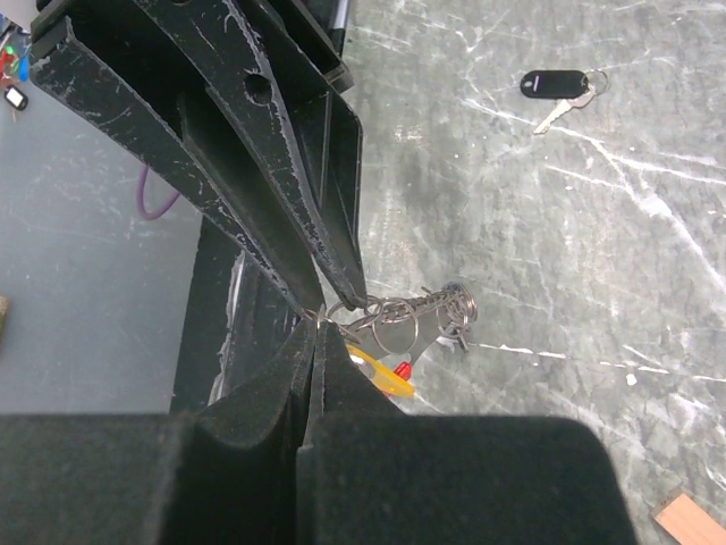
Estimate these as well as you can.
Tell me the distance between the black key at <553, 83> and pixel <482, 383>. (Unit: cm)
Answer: ~23.9 cm
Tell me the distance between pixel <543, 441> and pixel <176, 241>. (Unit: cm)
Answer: ~49.6 cm
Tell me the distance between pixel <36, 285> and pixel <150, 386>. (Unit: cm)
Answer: ~20.8 cm
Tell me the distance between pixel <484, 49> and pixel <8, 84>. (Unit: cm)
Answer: ~60.3 cm
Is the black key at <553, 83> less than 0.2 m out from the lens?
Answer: No
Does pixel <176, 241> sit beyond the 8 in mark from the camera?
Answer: Yes
